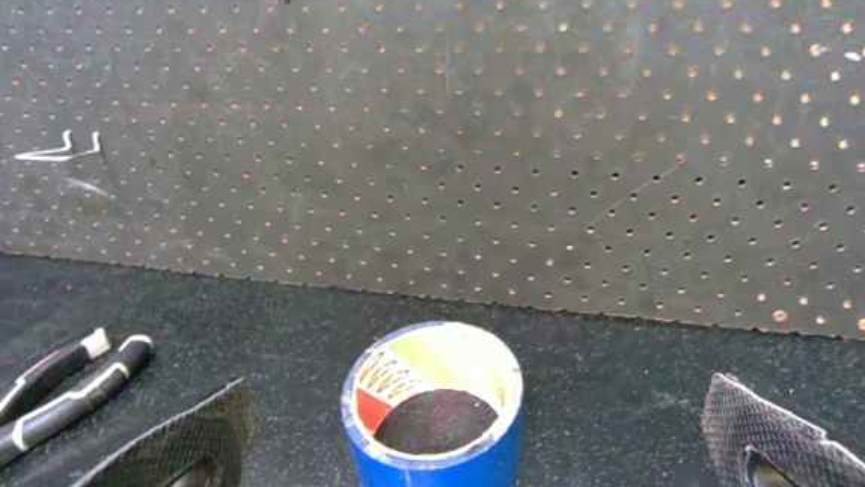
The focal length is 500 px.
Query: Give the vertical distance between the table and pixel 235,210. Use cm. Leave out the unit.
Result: 5.9
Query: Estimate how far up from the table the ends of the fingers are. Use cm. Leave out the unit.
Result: 15.9
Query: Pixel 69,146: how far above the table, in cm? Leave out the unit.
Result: 10.5
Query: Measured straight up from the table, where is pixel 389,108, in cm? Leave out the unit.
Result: 14.2
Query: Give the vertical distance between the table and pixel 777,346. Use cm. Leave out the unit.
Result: 0.0
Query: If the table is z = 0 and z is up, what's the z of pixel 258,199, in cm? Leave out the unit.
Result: 7.0
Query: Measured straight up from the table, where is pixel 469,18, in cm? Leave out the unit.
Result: 19.9
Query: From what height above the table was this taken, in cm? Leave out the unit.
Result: 23.5
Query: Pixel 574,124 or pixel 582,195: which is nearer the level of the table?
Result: pixel 582,195
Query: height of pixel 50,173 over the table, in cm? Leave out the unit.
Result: 8.1
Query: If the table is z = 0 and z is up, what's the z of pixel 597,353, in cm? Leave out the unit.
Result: 0.0
